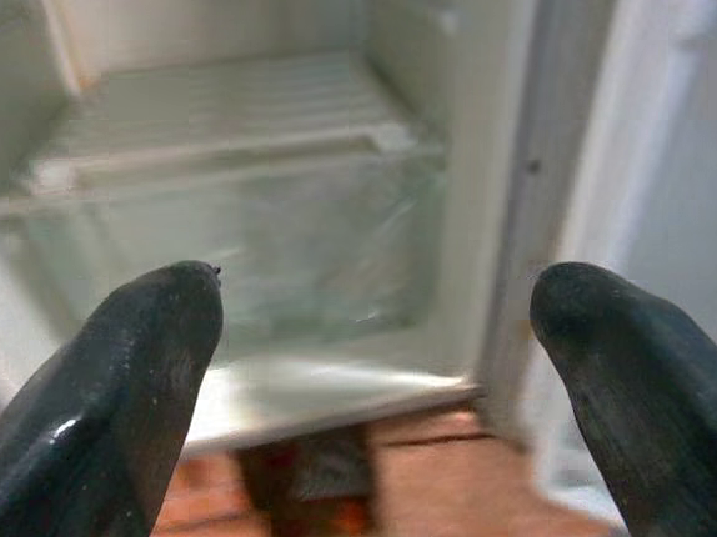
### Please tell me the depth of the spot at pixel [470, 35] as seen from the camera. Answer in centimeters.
37.7 cm

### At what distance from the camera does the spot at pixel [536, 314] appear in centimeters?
10.2 cm

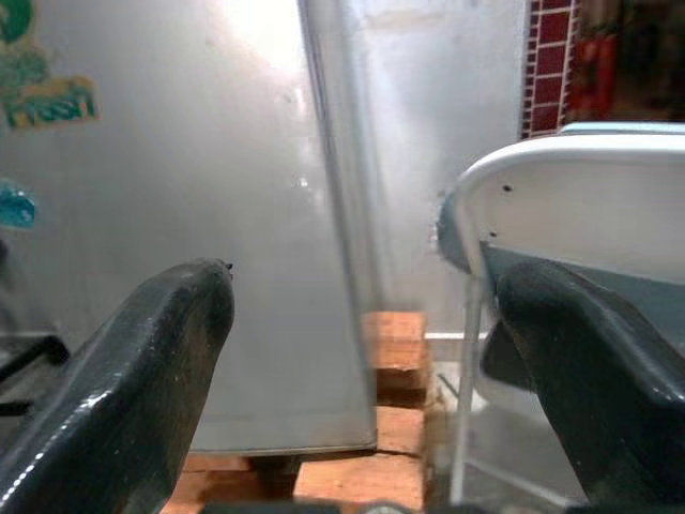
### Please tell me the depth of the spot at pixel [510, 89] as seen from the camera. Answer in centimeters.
82.6 cm

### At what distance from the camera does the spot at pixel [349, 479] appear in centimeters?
74.1 cm

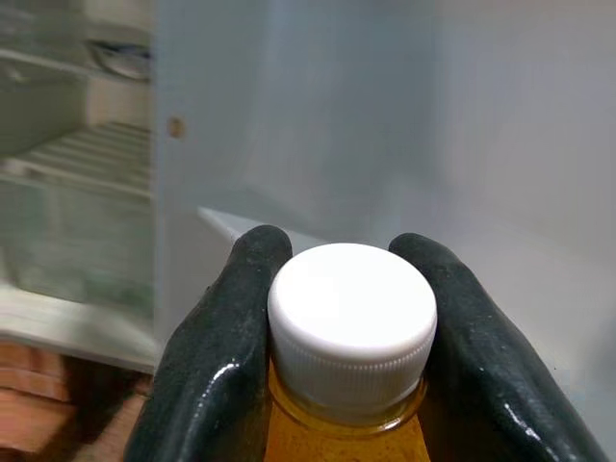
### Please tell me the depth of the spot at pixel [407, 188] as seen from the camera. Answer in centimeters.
24.0 cm

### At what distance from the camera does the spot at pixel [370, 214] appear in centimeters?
26.1 cm

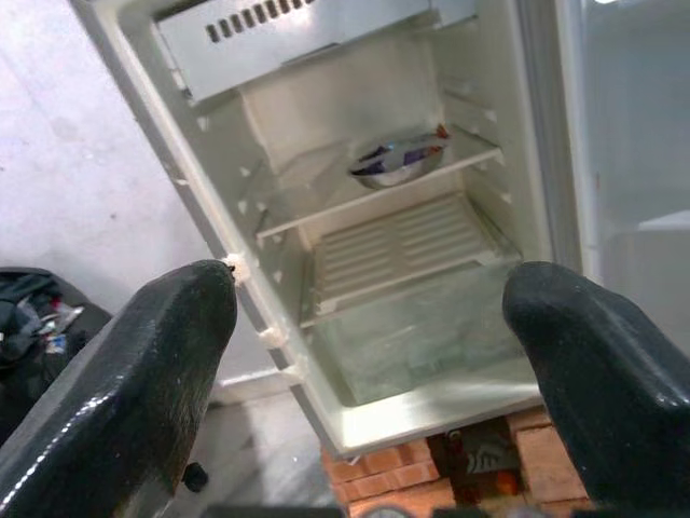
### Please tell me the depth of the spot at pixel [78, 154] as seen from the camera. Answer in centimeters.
96.7 cm

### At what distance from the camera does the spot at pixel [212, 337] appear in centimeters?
9.0 cm

